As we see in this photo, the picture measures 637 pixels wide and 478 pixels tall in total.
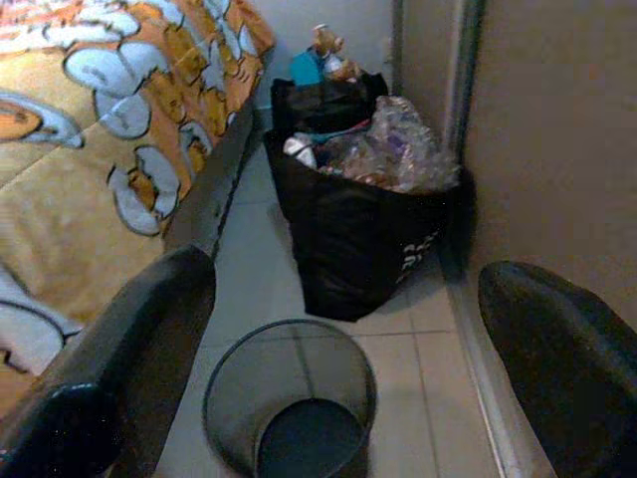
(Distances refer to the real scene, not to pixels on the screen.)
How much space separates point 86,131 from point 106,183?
81 millimetres

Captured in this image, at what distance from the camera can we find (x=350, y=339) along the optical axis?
0.598m

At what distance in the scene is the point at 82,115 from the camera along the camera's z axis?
0.592 m

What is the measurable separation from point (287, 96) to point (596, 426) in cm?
124.1

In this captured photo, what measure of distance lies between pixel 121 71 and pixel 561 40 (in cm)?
67.5

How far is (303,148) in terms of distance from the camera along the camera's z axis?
96.6 centimetres

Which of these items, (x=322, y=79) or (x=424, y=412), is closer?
(x=424, y=412)

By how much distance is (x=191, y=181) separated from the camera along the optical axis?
33.99 inches

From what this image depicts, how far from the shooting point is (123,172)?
640mm

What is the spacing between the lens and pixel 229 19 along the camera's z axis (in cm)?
123.5

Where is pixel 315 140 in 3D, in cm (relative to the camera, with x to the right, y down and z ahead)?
(-1.1, -23.2, 99.8)

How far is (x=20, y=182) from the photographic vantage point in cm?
47.0

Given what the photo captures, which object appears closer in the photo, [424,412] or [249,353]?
[249,353]

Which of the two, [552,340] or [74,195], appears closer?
[552,340]

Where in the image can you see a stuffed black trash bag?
(369, 215)

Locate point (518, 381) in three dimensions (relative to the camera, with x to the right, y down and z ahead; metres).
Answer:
(0.043, 0.032, 0.087)

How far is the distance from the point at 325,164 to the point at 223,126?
0.344 meters

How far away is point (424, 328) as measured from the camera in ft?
2.880
